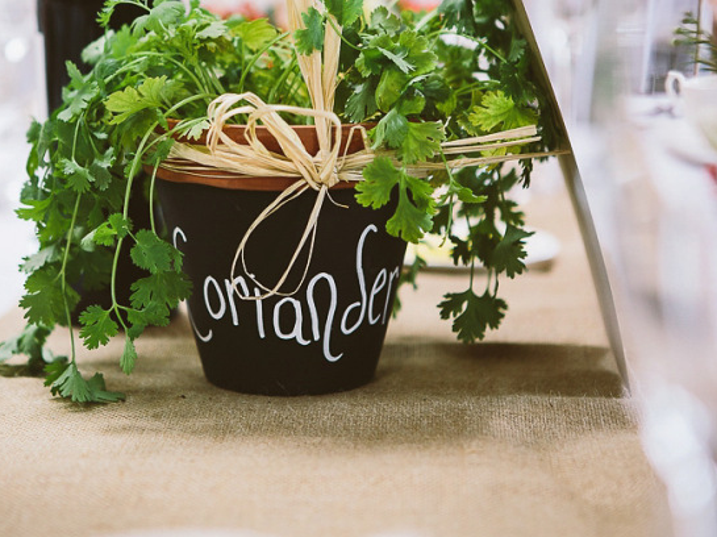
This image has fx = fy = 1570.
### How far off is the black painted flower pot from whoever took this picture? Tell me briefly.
Roughly 795 millimetres.

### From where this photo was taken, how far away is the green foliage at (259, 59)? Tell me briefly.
The camera is 851 millimetres from the green foliage at (259, 59).

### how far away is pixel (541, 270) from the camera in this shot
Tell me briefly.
1091 millimetres.

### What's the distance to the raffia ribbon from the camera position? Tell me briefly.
755 millimetres.

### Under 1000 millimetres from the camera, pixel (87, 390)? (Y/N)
Y

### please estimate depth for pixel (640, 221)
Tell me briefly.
About 592 millimetres from the camera.

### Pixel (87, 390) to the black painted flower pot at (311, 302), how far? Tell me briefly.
The distance is about 122 millimetres.

